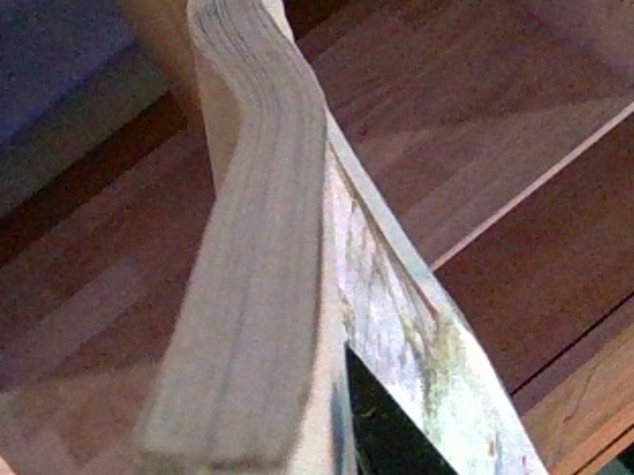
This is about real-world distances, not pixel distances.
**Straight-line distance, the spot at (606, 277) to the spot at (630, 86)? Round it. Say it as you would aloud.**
Twenty-one centimetres

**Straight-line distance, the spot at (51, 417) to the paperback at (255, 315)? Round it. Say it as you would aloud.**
Seventy-one centimetres

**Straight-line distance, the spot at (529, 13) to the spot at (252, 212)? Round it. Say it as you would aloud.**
Seventy-eight centimetres

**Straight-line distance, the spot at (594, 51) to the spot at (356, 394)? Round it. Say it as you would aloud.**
Seventy-four centimetres

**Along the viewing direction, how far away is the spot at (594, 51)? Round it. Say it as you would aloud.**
Seventy-six centimetres

